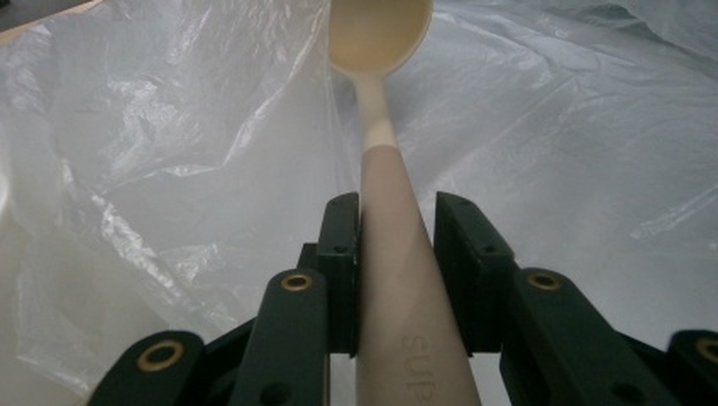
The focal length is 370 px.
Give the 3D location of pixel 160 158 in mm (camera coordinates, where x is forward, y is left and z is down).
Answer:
(226, 123, -28)

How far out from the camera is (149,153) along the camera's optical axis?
22.7cm

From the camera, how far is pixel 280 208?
8.26 inches

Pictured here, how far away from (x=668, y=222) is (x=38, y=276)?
1.127 ft

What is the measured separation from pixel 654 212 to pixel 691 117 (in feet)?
0.38

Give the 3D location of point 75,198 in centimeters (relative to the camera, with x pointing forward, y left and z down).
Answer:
(20.3, 15.8, -0.3)

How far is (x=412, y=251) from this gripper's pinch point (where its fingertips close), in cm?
2.5

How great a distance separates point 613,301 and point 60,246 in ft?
0.93

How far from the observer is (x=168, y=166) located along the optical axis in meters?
0.22

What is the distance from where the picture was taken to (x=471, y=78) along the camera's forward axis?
0.29 meters

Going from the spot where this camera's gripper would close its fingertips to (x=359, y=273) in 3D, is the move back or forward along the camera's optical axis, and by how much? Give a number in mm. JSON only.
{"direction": "back", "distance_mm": 24}

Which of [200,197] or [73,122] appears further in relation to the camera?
[73,122]

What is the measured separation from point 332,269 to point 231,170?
16.8cm

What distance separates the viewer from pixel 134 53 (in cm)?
28.8

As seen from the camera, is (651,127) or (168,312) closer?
(168,312)

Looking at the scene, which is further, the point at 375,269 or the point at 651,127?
the point at 651,127

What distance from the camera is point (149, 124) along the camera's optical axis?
0.24 metres

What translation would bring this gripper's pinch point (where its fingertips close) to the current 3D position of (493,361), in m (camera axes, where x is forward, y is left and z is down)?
(0.053, -0.052, 0.065)

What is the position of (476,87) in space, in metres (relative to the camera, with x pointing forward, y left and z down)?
(0.286, -0.091, -0.091)

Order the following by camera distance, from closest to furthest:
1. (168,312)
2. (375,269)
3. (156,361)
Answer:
(156,361)
(375,269)
(168,312)

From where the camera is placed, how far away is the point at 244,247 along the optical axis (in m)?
0.19

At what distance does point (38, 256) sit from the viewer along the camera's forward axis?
182mm

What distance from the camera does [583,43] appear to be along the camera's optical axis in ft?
1.09

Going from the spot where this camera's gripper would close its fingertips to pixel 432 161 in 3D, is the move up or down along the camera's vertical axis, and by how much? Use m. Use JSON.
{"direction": "up", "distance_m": 0.034}

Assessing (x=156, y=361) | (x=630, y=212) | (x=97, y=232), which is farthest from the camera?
(x=630, y=212)

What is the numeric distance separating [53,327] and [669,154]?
0.37m

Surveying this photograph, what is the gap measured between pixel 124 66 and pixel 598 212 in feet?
1.14
